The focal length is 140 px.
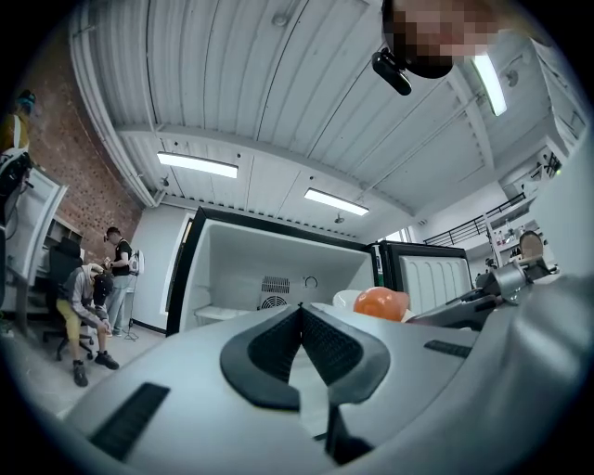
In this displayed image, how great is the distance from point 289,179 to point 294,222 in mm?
1417

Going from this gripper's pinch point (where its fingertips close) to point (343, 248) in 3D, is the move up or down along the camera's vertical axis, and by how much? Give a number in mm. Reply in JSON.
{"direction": "up", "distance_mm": 28}

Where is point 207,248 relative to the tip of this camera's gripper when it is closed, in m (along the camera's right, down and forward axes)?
(-0.172, -0.033, 0.117)

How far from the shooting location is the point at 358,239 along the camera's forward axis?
4109mm

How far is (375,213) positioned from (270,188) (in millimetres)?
2324

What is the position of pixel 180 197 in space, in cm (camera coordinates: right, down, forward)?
(-271.0, -91.7, 260.3)

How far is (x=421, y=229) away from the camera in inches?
200.71

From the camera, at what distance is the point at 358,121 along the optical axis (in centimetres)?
124.8

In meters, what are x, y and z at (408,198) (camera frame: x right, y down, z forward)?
(2.222, -0.764, 2.341)

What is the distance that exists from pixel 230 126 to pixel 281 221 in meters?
2.30

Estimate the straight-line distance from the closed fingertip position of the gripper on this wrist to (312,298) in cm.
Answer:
37.2

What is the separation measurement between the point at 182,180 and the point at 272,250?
3.01m

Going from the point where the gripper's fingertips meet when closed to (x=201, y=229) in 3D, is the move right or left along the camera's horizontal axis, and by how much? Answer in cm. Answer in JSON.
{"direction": "left", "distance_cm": 16.8}

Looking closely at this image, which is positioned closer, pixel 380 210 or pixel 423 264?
pixel 423 264

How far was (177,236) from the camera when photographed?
258.8cm

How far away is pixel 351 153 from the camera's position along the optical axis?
5.469 ft

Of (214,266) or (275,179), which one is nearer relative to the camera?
(214,266)

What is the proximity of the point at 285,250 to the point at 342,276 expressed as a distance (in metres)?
0.20

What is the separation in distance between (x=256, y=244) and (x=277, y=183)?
2.19 metres

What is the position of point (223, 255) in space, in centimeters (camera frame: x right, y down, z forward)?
(-19.7, 4.9, 34.1)

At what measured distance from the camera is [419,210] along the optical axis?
2460 millimetres

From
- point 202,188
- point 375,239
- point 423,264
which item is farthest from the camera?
point 375,239

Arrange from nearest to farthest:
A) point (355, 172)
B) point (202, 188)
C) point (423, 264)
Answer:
1. point (423, 264)
2. point (355, 172)
3. point (202, 188)

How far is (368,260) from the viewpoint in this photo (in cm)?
32.8

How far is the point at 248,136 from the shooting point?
4.858ft

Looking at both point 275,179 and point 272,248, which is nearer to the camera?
point 272,248

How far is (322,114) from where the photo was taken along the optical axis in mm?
1230
